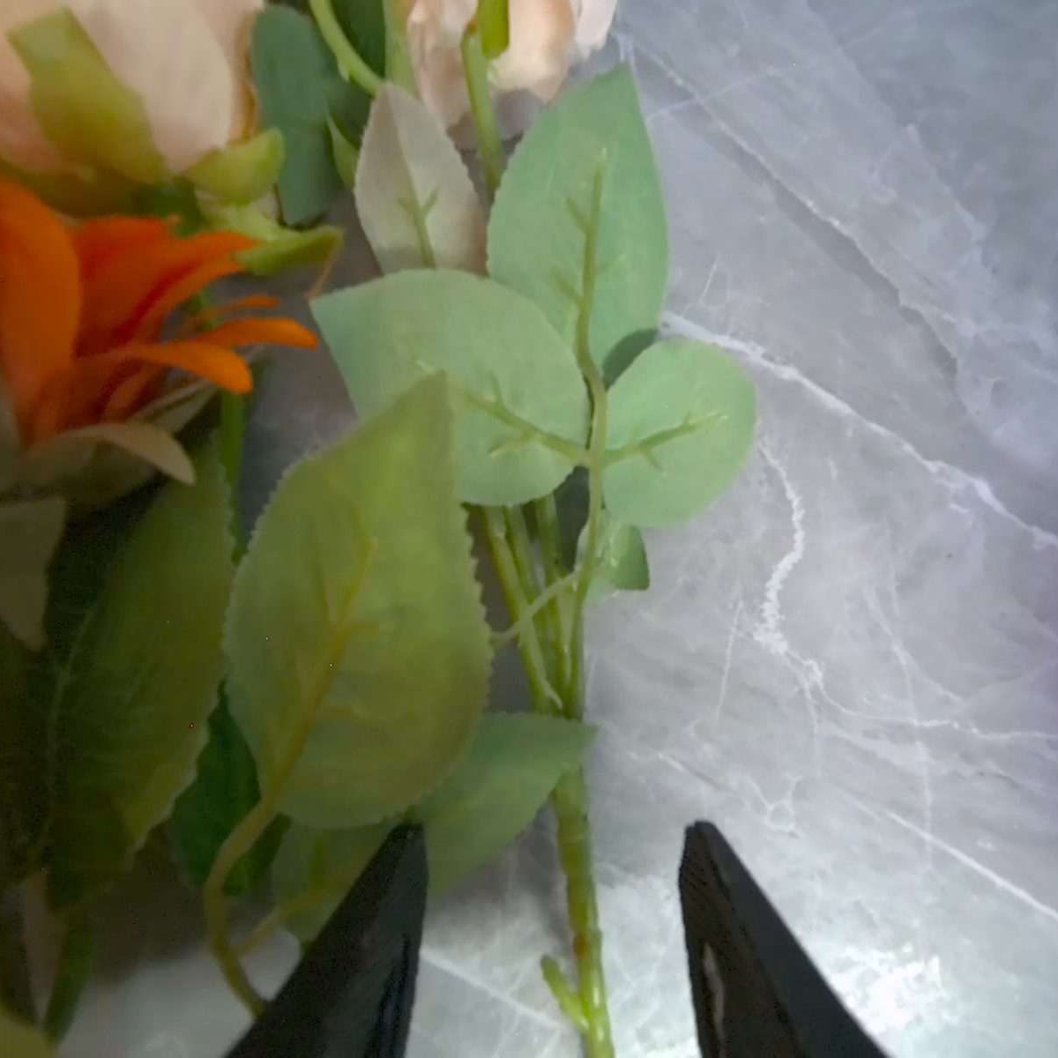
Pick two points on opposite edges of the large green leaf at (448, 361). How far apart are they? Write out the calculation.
Physical span ≈ 4.1 cm
Edges: (359, 285), (573, 466)
Span in the image = √((573 − 359)² + (466 − 285)²) = 280 px
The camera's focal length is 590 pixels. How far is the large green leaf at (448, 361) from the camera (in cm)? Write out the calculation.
Distance from the camera = focal length × physical span / span in the image = 590 × 4.1 / 280 = 8.6 cm
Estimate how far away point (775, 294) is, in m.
0.139
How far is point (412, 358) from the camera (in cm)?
9.0
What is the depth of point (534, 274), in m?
0.102
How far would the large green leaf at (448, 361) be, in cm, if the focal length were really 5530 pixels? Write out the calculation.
Distance from the camera = focal length × physical span / span in the image = 5530 × 4.1 / 280 = 81.0 cm
